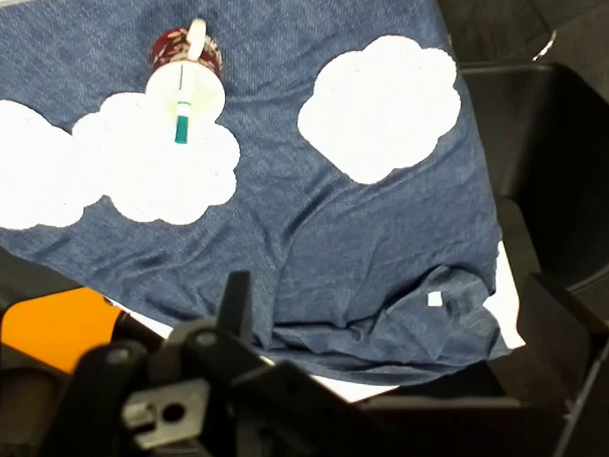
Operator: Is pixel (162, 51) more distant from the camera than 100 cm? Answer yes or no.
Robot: No
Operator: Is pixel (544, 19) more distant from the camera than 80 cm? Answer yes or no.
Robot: Yes
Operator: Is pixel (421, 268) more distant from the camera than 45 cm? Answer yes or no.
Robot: Yes
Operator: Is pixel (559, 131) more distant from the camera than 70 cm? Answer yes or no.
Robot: Yes
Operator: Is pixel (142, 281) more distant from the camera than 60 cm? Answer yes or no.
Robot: Yes
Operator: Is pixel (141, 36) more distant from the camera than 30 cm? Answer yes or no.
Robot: Yes
